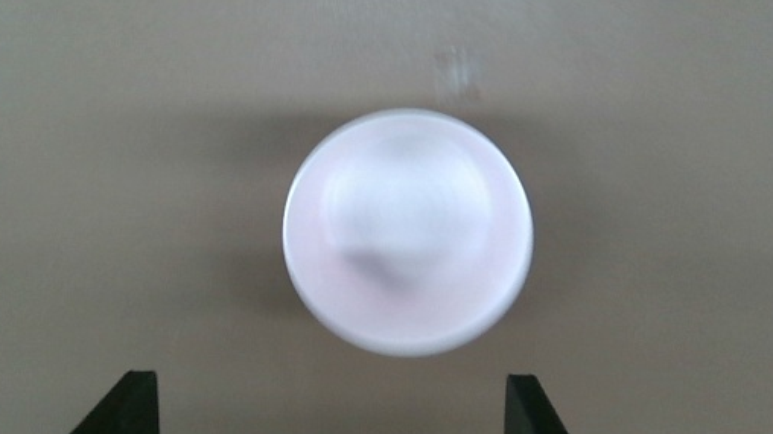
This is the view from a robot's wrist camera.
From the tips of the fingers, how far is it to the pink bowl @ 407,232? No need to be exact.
That's about 17 centimetres.
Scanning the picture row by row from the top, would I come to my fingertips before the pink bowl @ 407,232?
No.
